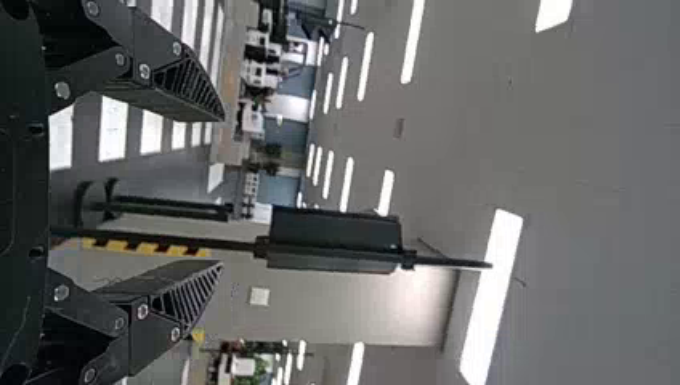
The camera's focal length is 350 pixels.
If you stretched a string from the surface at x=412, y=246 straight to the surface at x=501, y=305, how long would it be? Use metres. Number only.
1.14
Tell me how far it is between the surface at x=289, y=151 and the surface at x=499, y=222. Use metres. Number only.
10.46
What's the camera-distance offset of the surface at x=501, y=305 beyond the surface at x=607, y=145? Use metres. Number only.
0.57
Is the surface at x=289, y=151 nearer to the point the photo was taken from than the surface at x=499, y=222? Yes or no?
no
